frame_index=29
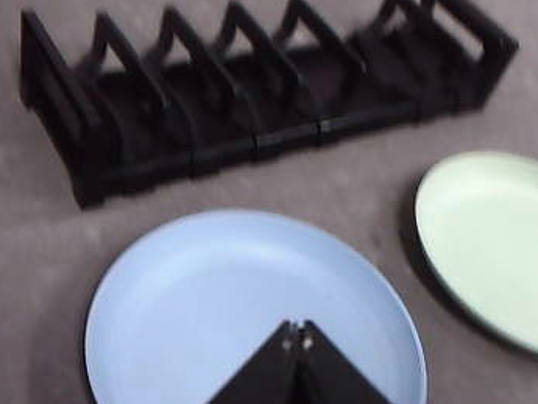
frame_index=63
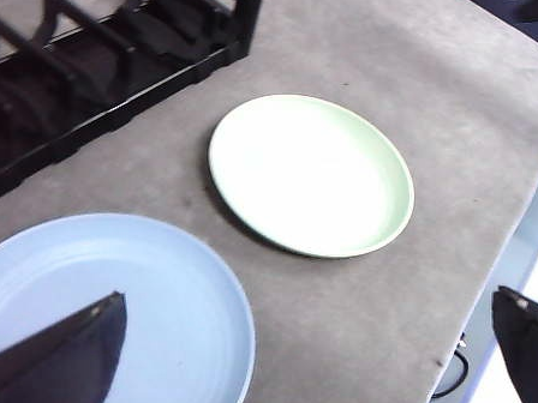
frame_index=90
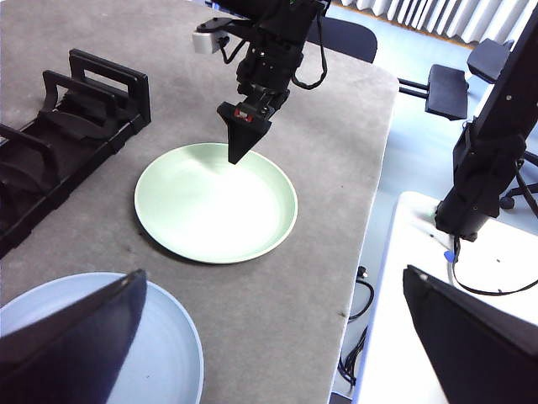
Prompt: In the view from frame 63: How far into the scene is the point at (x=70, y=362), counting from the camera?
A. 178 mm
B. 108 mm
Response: B. 108 mm

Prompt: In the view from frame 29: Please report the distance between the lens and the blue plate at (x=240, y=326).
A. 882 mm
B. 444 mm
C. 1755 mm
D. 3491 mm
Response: B. 444 mm

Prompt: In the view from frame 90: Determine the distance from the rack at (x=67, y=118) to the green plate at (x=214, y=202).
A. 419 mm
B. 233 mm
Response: B. 233 mm

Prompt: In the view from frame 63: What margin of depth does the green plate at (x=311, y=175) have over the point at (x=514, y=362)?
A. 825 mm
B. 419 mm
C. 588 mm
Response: B. 419 mm

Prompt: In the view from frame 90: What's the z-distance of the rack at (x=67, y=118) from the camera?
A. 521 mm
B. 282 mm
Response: A. 521 mm

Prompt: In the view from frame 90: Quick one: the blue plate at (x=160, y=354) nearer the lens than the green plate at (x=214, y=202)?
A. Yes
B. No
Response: A. Yes

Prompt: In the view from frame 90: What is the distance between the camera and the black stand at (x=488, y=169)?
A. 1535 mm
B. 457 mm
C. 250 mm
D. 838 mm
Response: B. 457 mm

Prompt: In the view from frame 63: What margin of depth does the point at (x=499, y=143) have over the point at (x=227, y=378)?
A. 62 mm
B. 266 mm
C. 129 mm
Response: B. 266 mm

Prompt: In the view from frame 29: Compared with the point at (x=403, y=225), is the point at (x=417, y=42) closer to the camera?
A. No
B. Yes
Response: A. No

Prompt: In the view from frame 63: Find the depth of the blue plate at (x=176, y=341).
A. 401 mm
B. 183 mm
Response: A. 401 mm

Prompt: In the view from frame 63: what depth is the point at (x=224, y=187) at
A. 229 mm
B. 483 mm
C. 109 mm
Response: B. 483 mm

